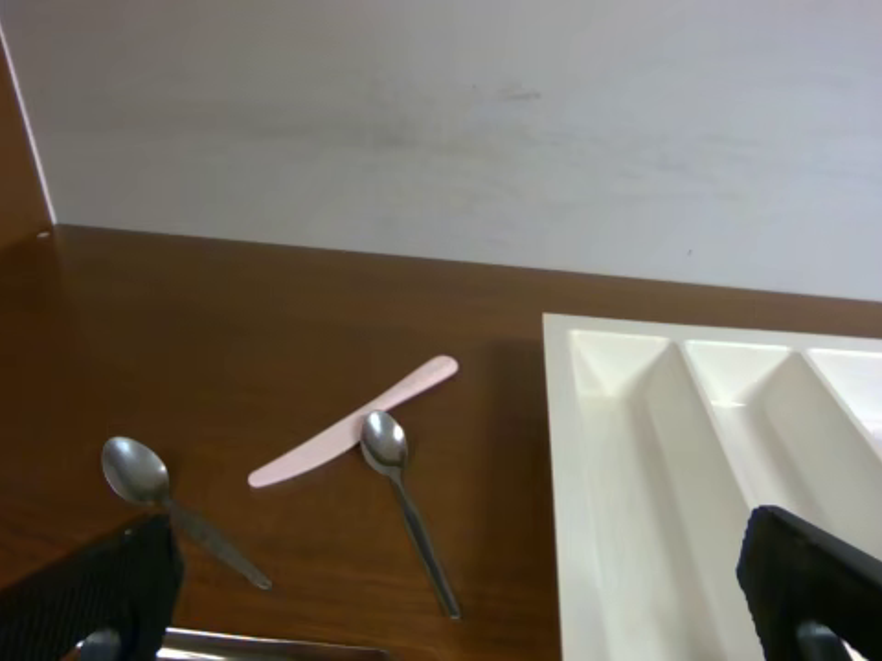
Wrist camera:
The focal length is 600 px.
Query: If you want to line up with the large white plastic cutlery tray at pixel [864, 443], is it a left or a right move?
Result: Right!
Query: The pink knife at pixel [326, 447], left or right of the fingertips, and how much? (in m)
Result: 0.085 m left, more or less.
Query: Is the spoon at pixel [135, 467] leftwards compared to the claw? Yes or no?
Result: yes
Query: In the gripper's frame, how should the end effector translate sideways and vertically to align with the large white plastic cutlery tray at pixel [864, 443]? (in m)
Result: Shift 0.218 m right and 0.125 m down.
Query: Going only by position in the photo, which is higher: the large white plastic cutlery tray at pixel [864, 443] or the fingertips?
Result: The large white plastic cutlery tray at pixel [864, 443] is higher in the photo.
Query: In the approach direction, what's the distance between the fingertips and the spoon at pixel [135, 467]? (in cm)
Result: About 18.4 cm.
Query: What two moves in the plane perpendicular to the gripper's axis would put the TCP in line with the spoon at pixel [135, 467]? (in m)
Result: It's 0.178 m left and 0.134 m down in the gripper's frame.
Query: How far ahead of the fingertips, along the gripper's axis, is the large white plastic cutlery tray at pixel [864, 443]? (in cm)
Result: Close to 19.3 cm.
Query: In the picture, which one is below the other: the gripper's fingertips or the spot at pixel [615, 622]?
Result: In the picture, the spot at pixel [615, 622] is below the gripper's fingertips.
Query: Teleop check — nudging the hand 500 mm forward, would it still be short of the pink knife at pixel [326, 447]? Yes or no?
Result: no
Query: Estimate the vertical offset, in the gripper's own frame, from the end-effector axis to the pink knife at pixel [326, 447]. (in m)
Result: Move the gripper 0.151 m down.
